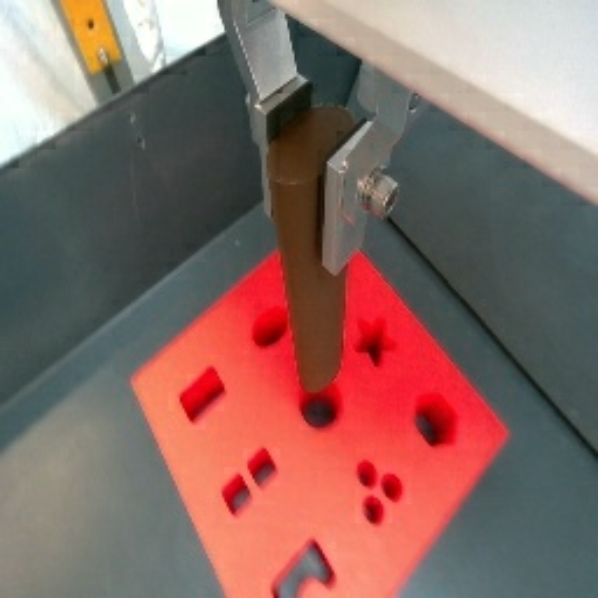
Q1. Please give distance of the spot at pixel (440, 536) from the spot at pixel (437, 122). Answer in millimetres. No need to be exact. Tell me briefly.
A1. Estimated: 308 millimeters.

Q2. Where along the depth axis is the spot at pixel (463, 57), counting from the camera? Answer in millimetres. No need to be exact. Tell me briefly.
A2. Close to 66 millimeters.

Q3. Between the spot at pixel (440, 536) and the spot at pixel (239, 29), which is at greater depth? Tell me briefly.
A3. The spot at pixel (440, 536) lies farther out.

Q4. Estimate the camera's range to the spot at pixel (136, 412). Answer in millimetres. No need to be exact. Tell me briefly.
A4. About 358 millimeters from the camera.

